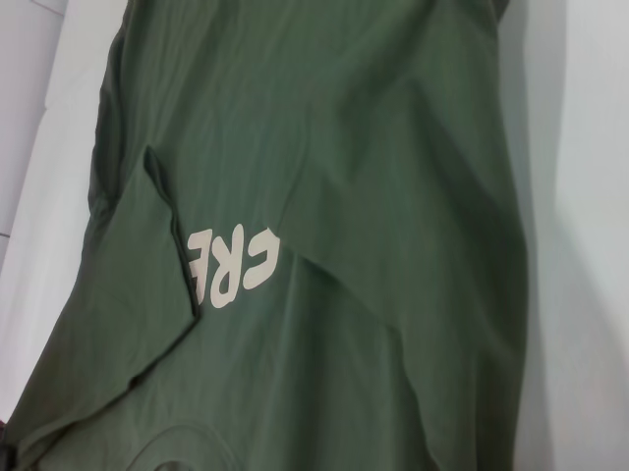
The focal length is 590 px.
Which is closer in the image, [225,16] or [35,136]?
[225,16]

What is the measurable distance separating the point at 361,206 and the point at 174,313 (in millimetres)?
189

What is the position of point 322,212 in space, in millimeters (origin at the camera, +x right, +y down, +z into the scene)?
(1, -12, 280)

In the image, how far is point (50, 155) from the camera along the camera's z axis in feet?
2.672

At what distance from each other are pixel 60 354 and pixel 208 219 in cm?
21.1

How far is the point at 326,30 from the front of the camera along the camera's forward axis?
13.45 inches

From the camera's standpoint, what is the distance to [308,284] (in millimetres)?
280

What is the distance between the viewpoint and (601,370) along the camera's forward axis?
183mm

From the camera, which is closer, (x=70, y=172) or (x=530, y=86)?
(x=530, y=86)

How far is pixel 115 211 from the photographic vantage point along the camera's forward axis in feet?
1.713

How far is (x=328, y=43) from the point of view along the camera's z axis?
13.20 inches

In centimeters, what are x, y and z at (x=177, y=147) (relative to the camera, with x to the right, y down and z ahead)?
(-10.9, -6.9, 45.6)

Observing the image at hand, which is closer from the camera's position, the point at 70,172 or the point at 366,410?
the point at 366,410

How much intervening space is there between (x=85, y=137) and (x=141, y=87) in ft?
0.563

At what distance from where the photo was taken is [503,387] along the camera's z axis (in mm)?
203

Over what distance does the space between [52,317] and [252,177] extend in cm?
35.8

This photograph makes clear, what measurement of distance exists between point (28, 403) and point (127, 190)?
195 mm

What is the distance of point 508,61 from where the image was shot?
241 millimetres

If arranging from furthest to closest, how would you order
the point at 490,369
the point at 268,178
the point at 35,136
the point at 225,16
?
the point at 35,136 > the point at 225,16 > the point at 268,178 > the point at 490,369

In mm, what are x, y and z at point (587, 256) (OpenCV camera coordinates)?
(86, 6, 195)

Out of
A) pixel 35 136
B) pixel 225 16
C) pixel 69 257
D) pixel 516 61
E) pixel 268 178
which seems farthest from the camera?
pixel 35 136

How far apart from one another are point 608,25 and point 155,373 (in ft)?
1.076

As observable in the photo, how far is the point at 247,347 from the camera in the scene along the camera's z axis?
32.0 centimetres
